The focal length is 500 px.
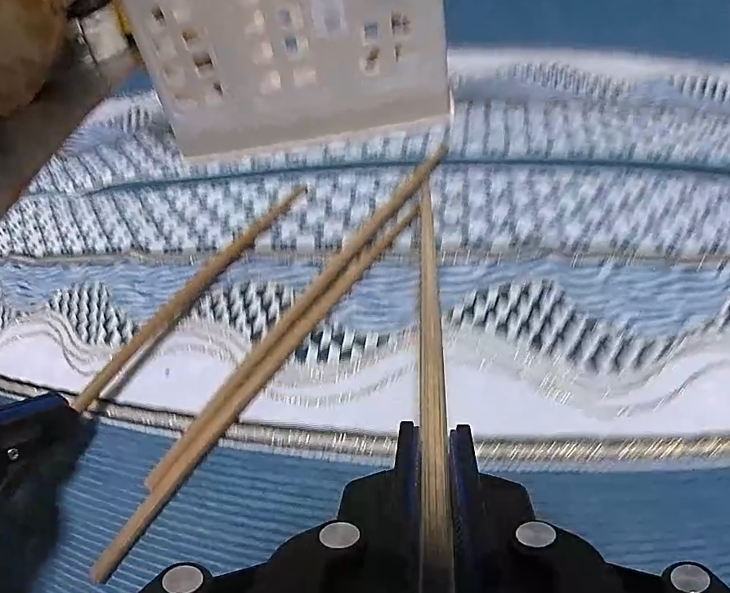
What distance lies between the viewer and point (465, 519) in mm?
85

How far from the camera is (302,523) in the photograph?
0.572ft

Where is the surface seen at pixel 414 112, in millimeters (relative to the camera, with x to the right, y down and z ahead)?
(29, -116, 301)

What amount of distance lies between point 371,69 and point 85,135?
12.81 inches

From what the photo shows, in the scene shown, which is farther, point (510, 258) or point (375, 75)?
point (375, 75)

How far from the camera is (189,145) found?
0.326m

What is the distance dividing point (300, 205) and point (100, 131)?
288mm

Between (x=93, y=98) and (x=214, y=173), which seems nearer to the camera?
(x=214, y=173)

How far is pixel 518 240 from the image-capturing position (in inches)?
9.34

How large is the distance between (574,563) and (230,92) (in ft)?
0.996

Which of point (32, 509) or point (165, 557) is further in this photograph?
point (32, 509)

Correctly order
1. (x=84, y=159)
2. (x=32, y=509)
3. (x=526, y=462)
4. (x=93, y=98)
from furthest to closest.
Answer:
(x=93, y=98)
(x=84, y=159)
(x=32, y=509)
(x=526, y=462)

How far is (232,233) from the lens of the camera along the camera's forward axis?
0.283 m

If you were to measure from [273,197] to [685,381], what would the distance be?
0.791 feet

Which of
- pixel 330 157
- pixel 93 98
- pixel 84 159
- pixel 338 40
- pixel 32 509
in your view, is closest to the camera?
pixel 32 509

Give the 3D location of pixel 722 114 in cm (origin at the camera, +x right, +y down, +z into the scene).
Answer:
(24.5, -13.2, 27.1)

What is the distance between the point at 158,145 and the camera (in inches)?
14.44

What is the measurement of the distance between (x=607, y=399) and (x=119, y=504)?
0.212m

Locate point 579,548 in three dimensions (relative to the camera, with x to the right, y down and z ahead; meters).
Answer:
(0.035, 0.042, 0.071)

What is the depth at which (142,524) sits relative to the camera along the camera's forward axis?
180 mm

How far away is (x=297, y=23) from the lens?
0.253 m

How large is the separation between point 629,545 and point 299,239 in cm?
21.3

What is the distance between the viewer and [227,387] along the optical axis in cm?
21.5
